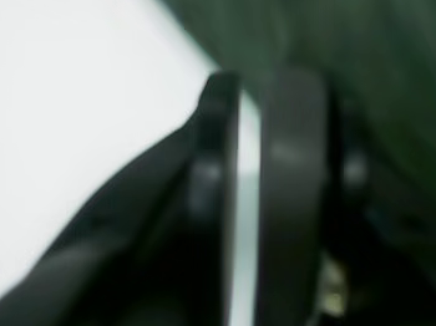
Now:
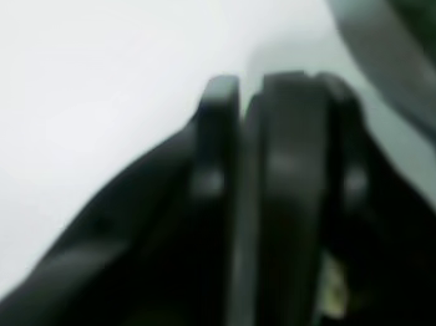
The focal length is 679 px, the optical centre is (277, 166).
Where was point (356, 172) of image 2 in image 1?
on the gripper
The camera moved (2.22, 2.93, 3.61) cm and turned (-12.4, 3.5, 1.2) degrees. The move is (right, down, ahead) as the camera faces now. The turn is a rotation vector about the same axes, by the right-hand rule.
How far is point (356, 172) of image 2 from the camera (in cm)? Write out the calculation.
Match in image 1: it moves with the camera, so can't triangulate
Depth ≈ 9.0 cm
